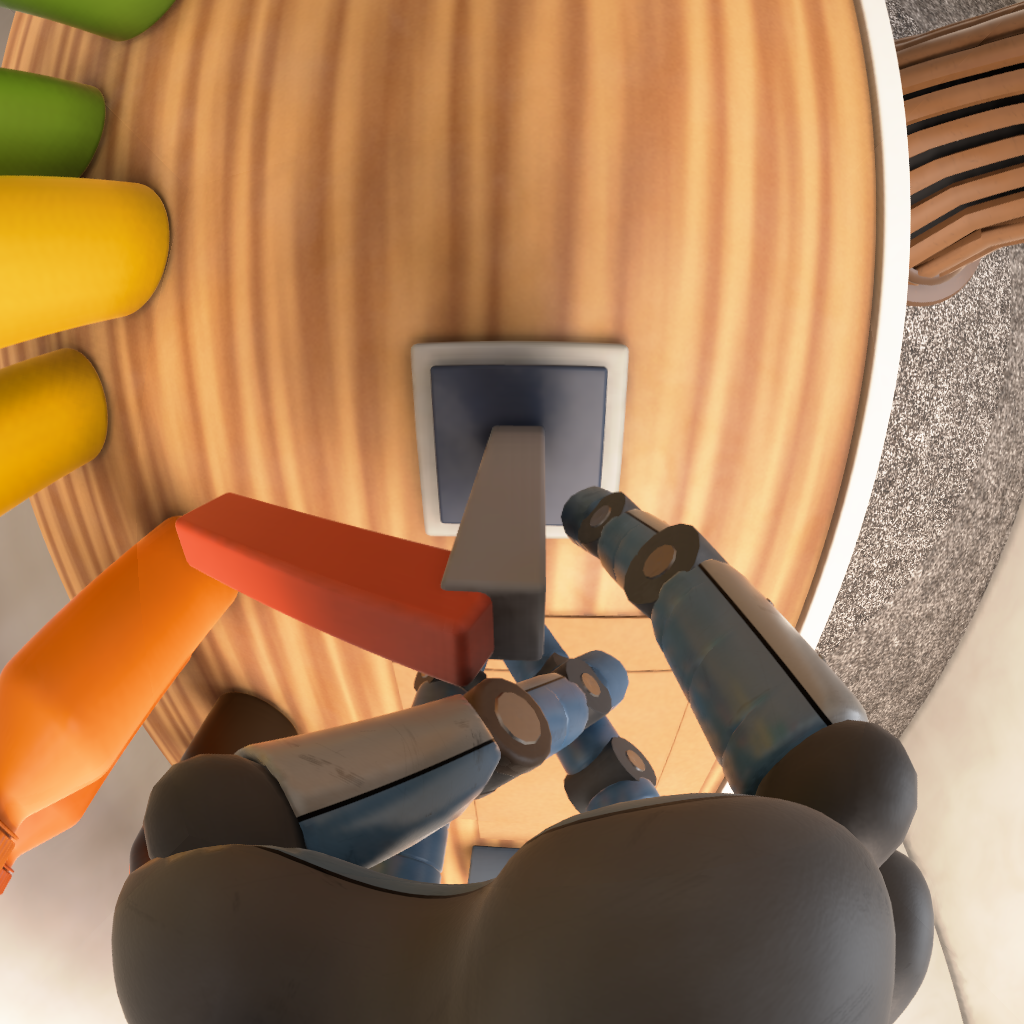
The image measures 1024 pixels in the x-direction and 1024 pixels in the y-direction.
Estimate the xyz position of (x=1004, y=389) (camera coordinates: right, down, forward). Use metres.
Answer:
(1.583, -0.394, 0.912)

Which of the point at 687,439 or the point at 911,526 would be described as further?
the point at 911,526

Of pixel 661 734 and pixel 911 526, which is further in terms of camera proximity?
pixel 911 526

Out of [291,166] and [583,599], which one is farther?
[583,599]

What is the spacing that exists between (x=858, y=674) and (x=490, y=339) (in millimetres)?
1952

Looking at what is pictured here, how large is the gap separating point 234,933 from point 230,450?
267mm

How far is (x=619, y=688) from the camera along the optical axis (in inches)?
5.59

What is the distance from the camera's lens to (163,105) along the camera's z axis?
0.484 feet

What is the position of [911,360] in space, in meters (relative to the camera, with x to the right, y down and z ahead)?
(1.087, -0.412, 0.935)

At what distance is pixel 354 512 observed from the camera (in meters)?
0.26

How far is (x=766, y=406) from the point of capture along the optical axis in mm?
214

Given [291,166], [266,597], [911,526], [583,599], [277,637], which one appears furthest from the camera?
[911,526]

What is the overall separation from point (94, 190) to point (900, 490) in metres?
1.68

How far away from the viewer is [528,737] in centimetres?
9.0

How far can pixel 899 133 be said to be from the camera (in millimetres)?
131

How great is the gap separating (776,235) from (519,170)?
12.4 cm

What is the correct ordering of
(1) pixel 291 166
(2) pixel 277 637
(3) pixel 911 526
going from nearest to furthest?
(1) pixel 291 166 < (2) pixel 277 637 < (3) pixel 911 526

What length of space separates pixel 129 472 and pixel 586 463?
29.8 cm

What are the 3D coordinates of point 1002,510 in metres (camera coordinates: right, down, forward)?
(1.798, -0.005, 1.090)

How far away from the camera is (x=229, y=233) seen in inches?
7.38

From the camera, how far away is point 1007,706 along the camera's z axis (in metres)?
1.01

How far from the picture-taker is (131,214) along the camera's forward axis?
151 millimetres

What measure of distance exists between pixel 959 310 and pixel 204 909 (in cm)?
165.1
